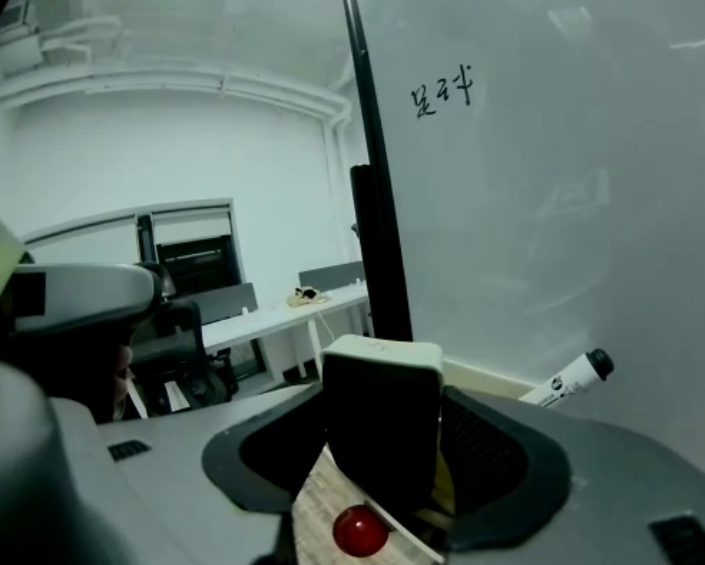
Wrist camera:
Operator: How far is point column 293, row 306 from me, looking through this camera? (in mm) Answer in a sentence.
Robot: It's roughly 1833 millimeters from the lens.
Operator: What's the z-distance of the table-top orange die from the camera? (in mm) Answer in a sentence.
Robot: The camera can't see the table-top orange die from here.
Operator: Of point column 397, row 376 and point column 285, row 191, which is a longer way from the camera? Tell me briefly.
Robot: Point column 285, row 191, I'd say.
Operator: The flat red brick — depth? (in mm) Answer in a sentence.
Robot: There isn't a flat red brick in this view.
